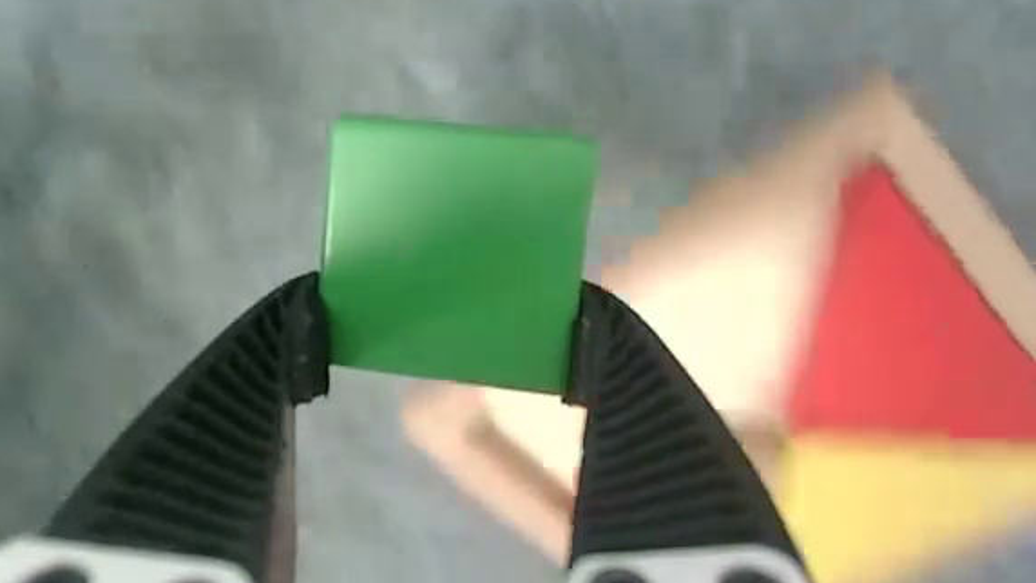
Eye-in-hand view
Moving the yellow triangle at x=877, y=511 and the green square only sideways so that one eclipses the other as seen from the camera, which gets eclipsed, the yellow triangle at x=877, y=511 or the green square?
The yellow triangle
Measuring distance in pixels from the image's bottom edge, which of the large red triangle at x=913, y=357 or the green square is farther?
The green square
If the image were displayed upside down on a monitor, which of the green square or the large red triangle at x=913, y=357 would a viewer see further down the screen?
The green square
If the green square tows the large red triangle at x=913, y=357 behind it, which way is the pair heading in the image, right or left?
Left
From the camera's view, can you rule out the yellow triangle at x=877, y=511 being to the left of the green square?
Yes
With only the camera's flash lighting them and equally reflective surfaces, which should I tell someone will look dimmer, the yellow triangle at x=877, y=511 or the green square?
The yellow triangle
